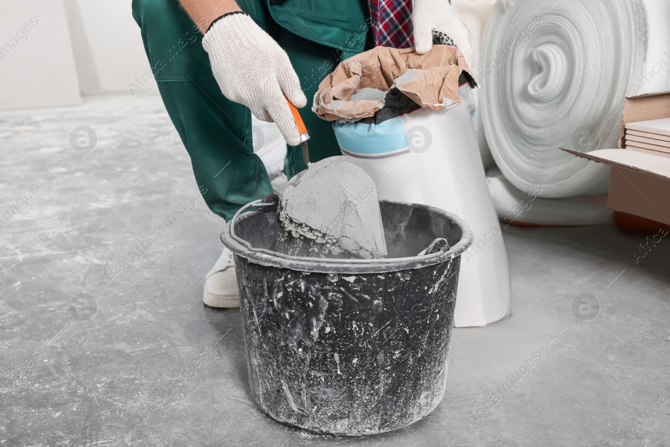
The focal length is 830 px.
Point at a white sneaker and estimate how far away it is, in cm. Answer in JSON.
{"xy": [222, 282], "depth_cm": 137.1}
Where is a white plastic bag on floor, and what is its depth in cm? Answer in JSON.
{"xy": [425, 154], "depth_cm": 125.2}
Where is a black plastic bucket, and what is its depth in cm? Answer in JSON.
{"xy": [350, 323], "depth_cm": 99.5}
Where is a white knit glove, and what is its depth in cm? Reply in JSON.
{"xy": [254, 71], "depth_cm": 111.9}
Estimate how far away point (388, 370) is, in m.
1.023
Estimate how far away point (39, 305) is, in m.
1.385
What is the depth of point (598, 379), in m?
1.151
